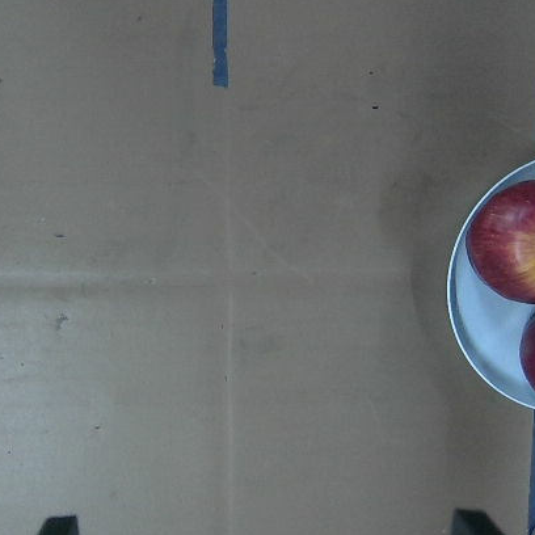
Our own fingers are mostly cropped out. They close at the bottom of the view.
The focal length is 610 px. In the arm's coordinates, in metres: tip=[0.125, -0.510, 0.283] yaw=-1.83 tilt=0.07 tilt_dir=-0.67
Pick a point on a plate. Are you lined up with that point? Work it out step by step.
Plate: pixel (489, 321)
Going straight down, the gripper lands at: (225, 375)
Offset right in the picture ≈ 0.188 m
Offset up in the picture ≈ 0.035 m
Picture right, in the arm's axes = (cos(yaw), sin(yaw)) = (cos(-1.83), sin(-1.83)) = (-0.256, -0.967)
Picture up, in the arm's axes = (-sin(yaw), cos(yaw)) = (0.967, -0.256)
Move = offset right × picture right + offset up × picture up = 0.188 × (-0.256, -0.967) + 0.035 × (0.967, -0.256) = (-0.014, -0.191) m
Goal = tip + move = (0.125, -0.510) + (-0.014, -0.191) = (0.111, -0.701) m
Length of the move = √((-0.014)² + (-0.191)²) = 0.192 m
Lined up (within 0.02 m)? 0.192 ≥ 0.02, so no
